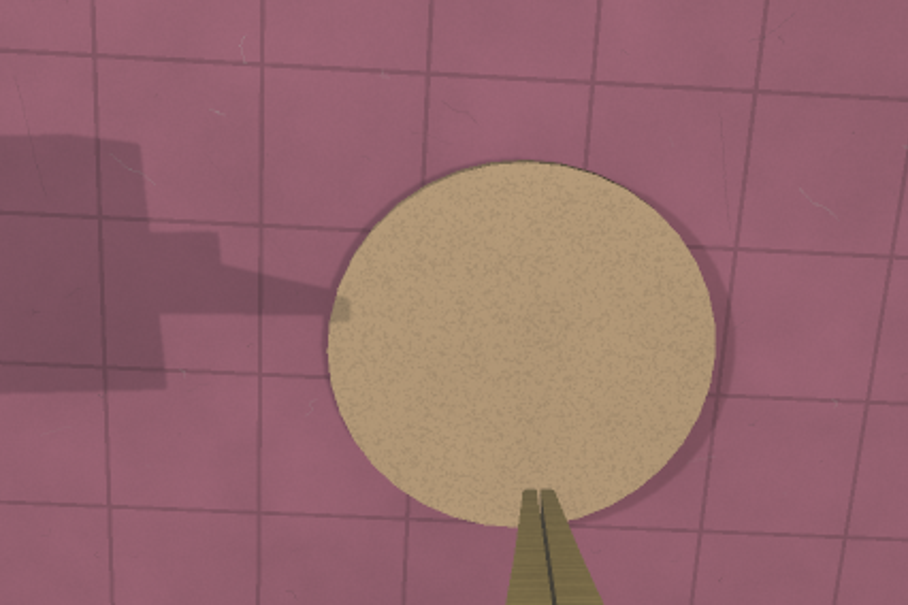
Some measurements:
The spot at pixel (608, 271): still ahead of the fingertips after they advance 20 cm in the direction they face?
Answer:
No.
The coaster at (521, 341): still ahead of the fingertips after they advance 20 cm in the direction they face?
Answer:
No.
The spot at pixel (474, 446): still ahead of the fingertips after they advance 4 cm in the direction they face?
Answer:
Yes.
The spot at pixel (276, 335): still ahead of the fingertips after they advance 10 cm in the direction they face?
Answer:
No.
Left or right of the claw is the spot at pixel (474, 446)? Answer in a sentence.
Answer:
To line up with the spot at pixel (474, 446), the gripper must shift left.
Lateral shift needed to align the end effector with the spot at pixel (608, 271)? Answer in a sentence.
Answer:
The left-right offset of the spot at pixel (608, 271) with respect to the end effector is 0.023 m right.
